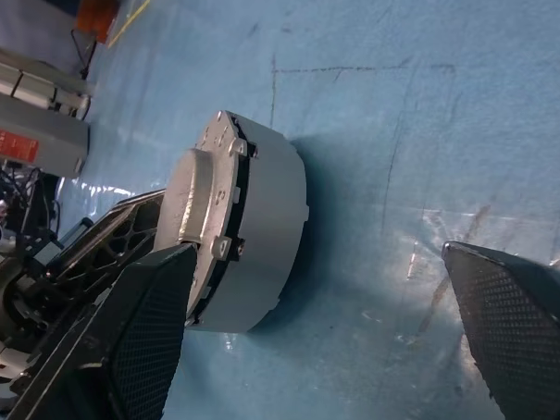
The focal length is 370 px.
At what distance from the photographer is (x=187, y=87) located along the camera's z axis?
1.066 ft

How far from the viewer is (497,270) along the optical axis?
0.08 meters

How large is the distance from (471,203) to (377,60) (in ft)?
0.25

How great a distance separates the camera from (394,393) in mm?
110

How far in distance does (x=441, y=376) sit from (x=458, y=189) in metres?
0.05

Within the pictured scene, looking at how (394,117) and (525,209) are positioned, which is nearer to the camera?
(525,209)

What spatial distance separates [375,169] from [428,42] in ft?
0.16

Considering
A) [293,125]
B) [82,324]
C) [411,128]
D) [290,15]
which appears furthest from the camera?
[290,15]

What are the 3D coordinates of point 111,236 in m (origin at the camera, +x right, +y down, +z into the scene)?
(-0.076, 0.012, 0.164)

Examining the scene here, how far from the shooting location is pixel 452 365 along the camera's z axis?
99 mm

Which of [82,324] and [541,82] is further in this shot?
[541,82]

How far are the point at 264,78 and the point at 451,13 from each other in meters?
0.12

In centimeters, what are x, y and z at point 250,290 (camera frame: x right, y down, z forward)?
(-1.1, 3.0, 13.4)

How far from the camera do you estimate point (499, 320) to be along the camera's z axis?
0.08m

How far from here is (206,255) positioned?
0.12m

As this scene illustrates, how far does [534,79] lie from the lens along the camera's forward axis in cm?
10.0

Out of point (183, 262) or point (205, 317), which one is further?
point (205, 317)

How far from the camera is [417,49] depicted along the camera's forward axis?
135 mm

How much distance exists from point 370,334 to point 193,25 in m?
0.34

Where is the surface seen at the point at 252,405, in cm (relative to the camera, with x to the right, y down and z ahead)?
(-1.2, 8.5, 15.8)

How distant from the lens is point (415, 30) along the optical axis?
138mm

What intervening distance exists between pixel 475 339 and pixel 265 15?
0.23 meters

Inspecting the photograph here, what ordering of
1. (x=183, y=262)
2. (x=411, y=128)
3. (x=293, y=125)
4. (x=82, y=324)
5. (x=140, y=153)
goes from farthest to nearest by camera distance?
(x=140, y=153), (x=293, y=125), (x=411, y=128), (x=183, y=262), (x=82, y=324)
